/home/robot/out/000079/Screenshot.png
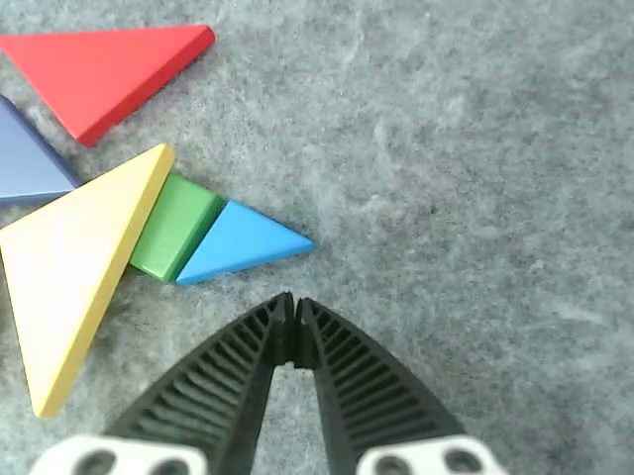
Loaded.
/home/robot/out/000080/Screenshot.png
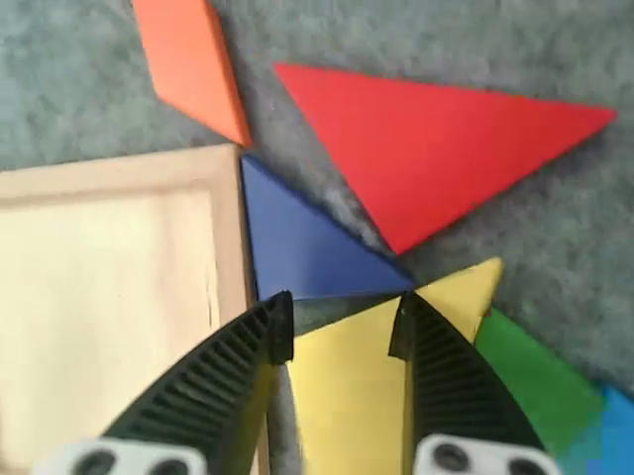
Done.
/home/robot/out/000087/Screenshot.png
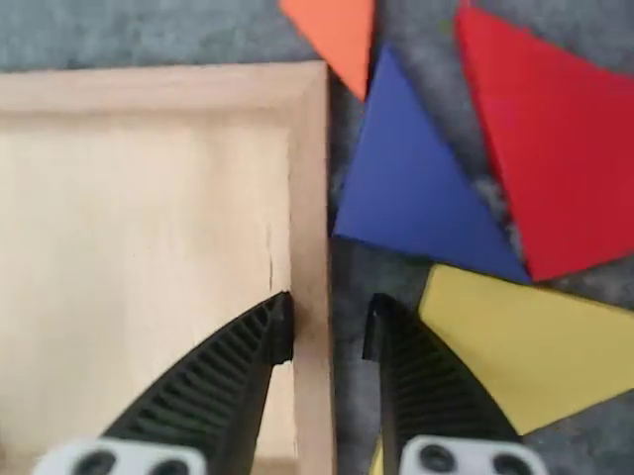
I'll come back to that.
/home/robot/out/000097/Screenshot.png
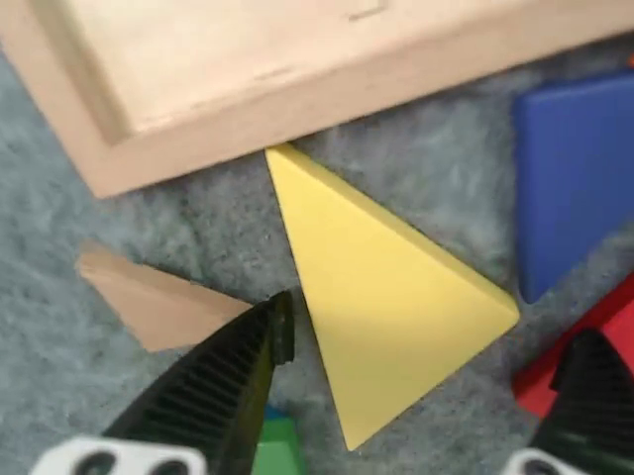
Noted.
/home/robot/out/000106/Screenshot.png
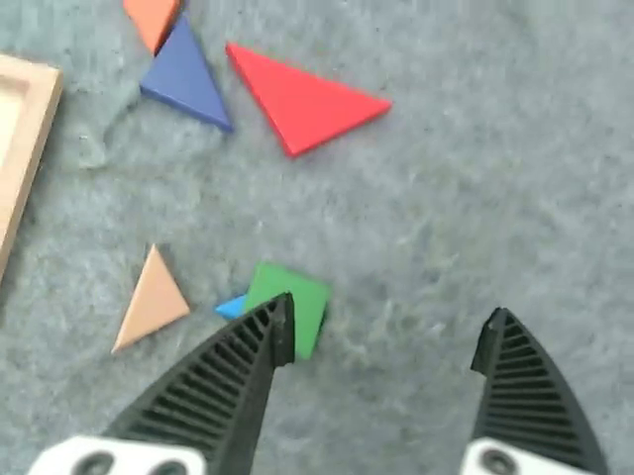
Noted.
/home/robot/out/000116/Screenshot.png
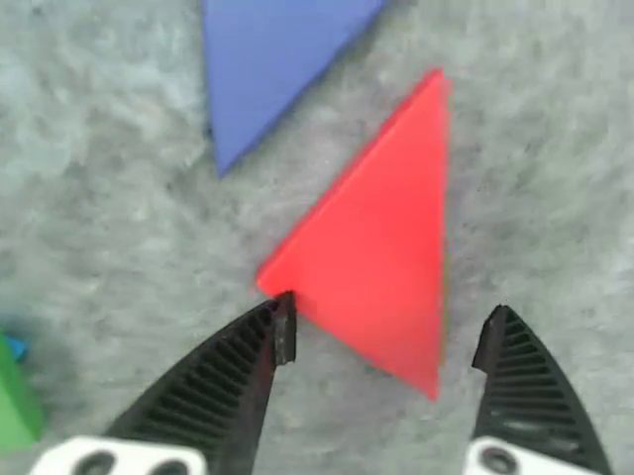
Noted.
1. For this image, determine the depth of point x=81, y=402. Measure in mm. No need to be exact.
134 mm
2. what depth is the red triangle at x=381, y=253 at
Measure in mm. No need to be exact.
116 mm
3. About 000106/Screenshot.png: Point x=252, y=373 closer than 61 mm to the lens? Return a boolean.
false
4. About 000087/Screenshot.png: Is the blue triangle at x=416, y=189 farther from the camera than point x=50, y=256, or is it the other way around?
point x=50, y=256
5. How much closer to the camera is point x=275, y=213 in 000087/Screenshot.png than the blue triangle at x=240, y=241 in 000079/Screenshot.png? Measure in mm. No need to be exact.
24 mm
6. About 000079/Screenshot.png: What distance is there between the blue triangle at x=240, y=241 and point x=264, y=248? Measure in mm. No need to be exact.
9 mm
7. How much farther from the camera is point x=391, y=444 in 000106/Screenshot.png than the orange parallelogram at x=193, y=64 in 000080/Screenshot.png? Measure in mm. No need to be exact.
76 mm
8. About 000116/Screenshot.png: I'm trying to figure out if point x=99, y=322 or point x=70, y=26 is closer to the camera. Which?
point x=70, y=26
